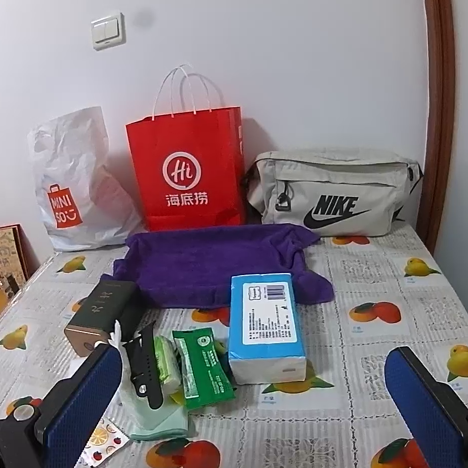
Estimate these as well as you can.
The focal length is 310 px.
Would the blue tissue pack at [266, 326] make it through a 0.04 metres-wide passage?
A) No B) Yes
A
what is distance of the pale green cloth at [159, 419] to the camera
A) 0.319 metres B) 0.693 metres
A
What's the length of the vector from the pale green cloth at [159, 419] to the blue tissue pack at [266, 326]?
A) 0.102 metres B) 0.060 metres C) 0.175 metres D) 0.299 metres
C
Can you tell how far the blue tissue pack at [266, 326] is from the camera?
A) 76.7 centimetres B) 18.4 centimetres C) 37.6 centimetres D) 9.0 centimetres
C
